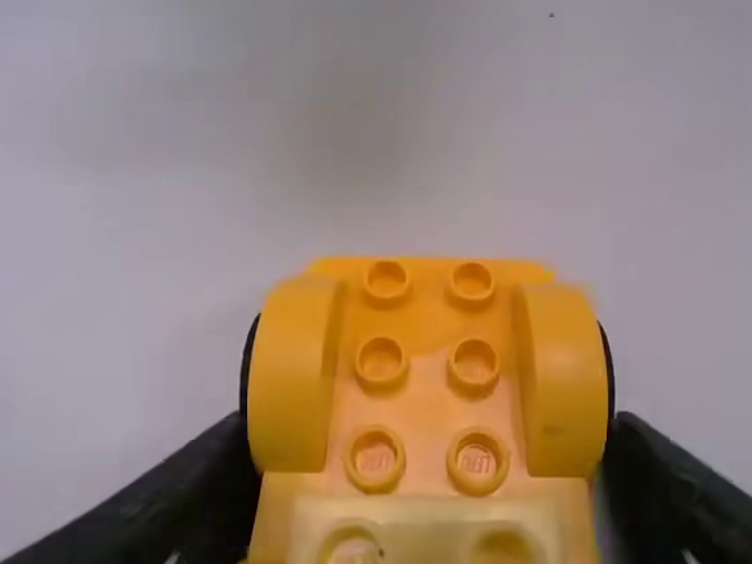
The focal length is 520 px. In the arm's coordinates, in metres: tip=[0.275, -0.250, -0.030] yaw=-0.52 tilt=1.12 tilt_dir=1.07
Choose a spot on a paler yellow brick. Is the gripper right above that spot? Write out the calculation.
Paler yellow brick: pixel (424, 528)
Spot straight below the gripper: (430, 441)
Offset right in the picture ≈ 0.000 m
Offset up in the picture ≈ -0.017 m
Picture right, in the arm's axes = (cos(yaw), sin(yaw)) = (cos(-0.52), sin(-0.52)) = (0.868, -0.497)
Picture up, in the arm's axes = (-sin(yaw), cos(yaw)) = (0.497, 0.868)
Move = offset right × picture right + offset up × picture up = 0.000 × (0.868, -0.497) + (-0.017) × (0.497, 0.868) = (-0.008, -0.015) m
Target = tip + move = (0.275, -0.250) + (-0.008, -0.015) = (0.267, -0.265) m
Distance to move = √((-0.008)² + (-0.015)²) = 0.017 m
Lined up (within 0.02 m)? 0.017 < 0.02, so yes
